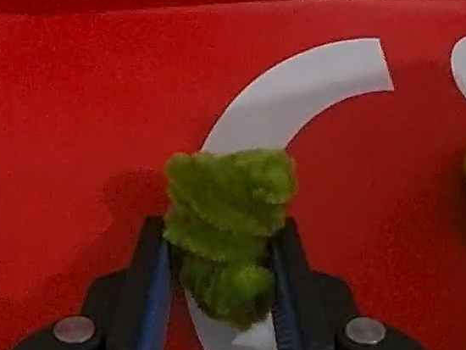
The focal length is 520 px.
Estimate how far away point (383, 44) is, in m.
0.171
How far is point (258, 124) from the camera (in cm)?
15.0
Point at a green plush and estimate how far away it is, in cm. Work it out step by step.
Pixel: (229, 203)
Endpoints: (230, 154), (230, 324)
Span in the image = 324 − 154 = 170 px
True span ≈ 3.6 cm
Distance = focal length × true span ÷ span in the image = 520 × 3.6 ÷ 170 = 11.0 cm
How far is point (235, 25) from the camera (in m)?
0.164
